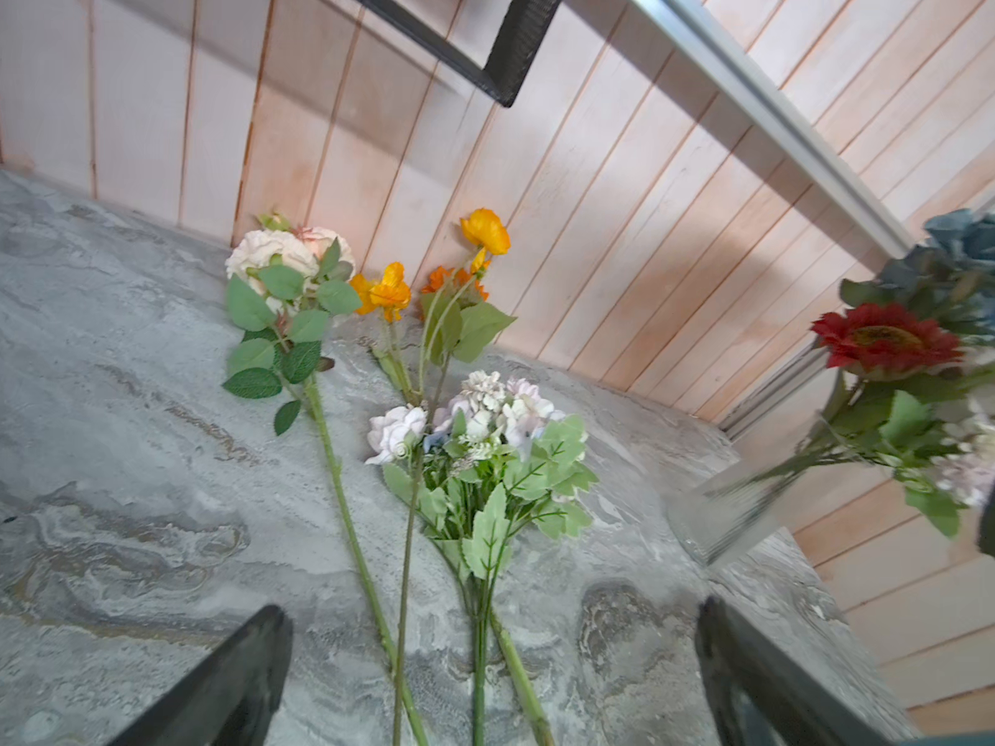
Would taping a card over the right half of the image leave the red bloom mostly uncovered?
No.
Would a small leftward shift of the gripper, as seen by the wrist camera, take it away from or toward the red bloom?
Away from.
